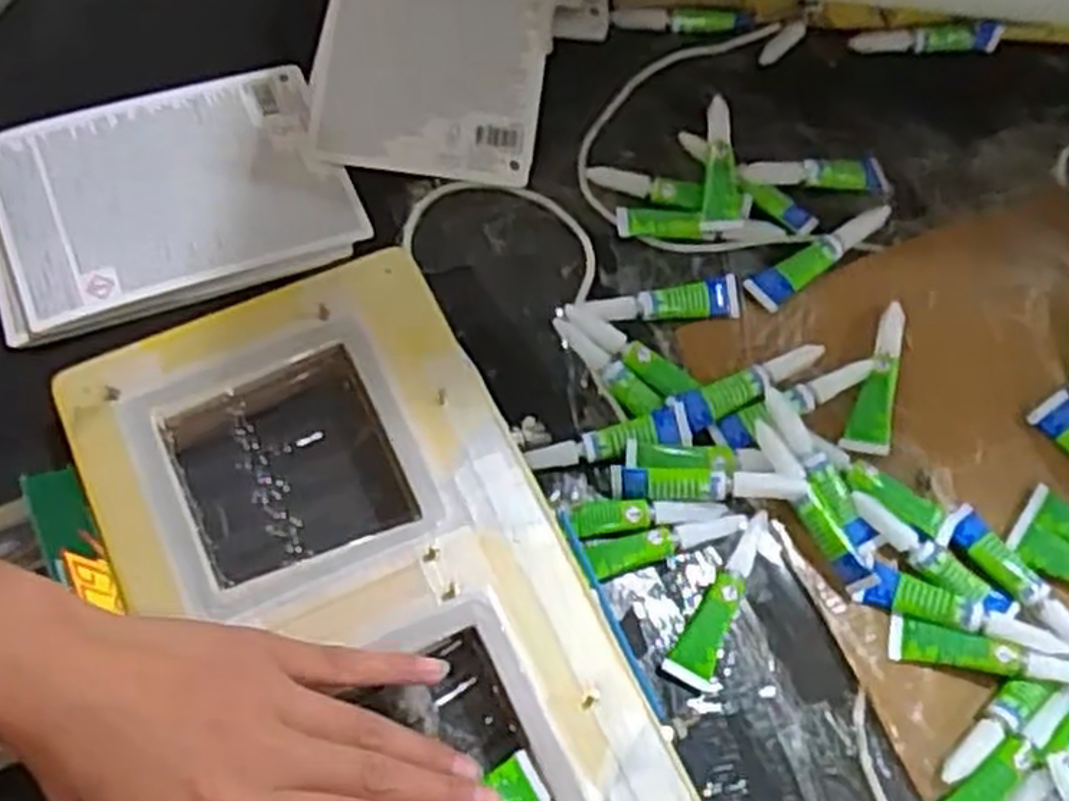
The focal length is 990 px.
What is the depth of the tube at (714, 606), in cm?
42.5
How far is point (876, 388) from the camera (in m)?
0.457
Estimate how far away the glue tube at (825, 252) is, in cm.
49.3
